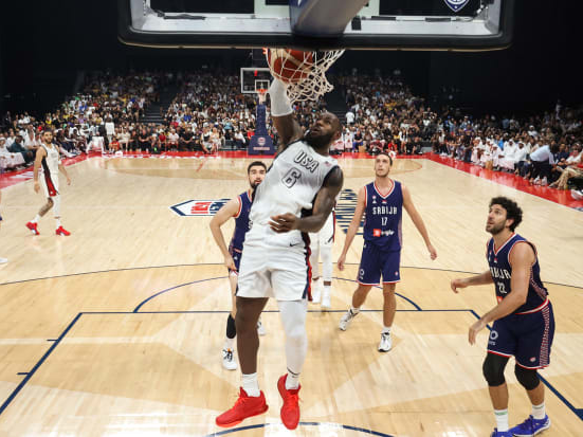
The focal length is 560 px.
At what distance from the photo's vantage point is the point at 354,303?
5.40 meters

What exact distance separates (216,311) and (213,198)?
7178 millimetres

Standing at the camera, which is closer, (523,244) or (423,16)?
(523,244)

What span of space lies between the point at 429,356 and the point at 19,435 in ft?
10.8

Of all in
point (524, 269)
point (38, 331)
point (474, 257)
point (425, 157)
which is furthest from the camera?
point (425, 157)

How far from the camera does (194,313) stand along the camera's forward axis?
237 inches

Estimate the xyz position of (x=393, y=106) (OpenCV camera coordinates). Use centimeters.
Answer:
(532, -587, 2924)

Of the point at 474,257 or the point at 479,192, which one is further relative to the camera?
the point at 479,192

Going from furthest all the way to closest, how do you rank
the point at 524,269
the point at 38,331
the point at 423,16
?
1. the point at 38,331
2. the point at 423,16
3. the point at 524,269

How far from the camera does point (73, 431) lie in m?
3.79

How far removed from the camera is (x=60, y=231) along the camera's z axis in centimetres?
971

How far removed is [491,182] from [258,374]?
13484 millimetres

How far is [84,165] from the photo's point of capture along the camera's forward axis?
19.9m

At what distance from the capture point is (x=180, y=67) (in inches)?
1315

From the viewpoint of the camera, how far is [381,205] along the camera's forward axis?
16.9 feet

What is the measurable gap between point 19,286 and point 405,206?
15.9 feet

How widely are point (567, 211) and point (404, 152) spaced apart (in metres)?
13.4

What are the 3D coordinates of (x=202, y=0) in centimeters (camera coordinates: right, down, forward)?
(-75, -184, 474)

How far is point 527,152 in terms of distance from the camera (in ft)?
57.2

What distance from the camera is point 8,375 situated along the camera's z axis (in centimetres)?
460

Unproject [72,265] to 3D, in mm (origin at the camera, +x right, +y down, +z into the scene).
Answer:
(-3070, 653, 7916)

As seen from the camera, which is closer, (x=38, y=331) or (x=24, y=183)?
(x=38, y=331)

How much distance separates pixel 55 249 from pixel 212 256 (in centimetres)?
253
